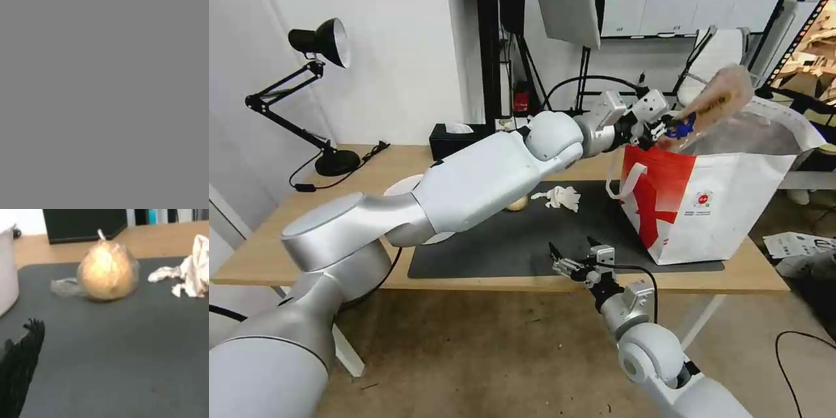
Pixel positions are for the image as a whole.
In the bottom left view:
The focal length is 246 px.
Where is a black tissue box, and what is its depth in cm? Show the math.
Pixel: (84, 211)
Endpoints: (43, 217), (126, 209)
Size in the image = √((126 - 43)² + (217 - 209)²) = 83 px
Physical size ≈ 22.7 cm
Depth = focal length × physical size / size in the image = 246 × 22.7 / 83 = 67.3 cm
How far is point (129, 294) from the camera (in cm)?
36.6
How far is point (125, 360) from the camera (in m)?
0.26
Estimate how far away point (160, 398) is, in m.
0.21
